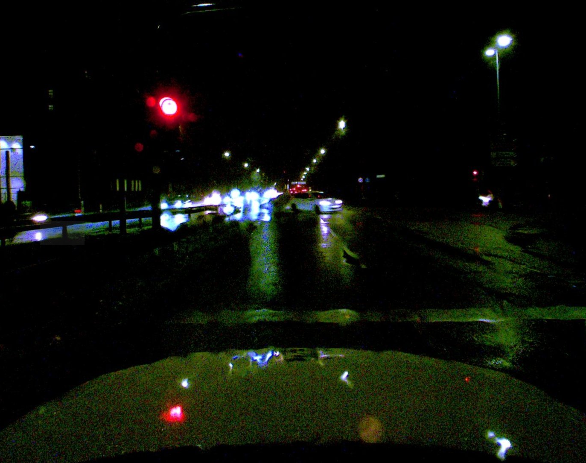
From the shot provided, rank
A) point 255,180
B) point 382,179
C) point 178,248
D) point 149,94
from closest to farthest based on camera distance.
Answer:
point 149,94 < point 178,248 < point 255,180 < point 382,179

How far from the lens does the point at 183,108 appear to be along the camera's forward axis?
28.4ft

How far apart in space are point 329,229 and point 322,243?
4008 millimetres

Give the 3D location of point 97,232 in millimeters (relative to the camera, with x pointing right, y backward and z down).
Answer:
(-6764, -14410, 37)

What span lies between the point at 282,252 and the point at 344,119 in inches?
1970

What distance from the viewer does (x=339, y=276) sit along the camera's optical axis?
7.61 m

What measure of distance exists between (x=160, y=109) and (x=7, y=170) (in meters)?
25.8

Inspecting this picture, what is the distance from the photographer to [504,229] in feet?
49.5

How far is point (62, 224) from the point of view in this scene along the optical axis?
13.5 m

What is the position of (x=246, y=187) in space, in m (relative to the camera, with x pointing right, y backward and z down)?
(-4.77, -41.98, -4.43)

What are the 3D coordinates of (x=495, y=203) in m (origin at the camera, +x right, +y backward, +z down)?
(15.30, -31.24, -2.07)

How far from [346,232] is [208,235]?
4982 mm

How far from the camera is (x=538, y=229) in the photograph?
1474 cm

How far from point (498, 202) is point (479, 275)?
2672cm

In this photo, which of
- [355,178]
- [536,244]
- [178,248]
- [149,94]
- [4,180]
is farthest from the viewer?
[355,178]

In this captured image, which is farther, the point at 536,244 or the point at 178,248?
the point at 536,244

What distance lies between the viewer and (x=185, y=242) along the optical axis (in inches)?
425

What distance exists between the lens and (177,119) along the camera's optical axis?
8662 millimetres

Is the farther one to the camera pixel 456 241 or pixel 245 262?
pixel 456 241

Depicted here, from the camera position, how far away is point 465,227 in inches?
615

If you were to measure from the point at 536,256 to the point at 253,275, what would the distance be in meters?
6.27

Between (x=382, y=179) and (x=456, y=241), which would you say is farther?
(x=382, y=179)

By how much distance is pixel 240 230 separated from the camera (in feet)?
49.3
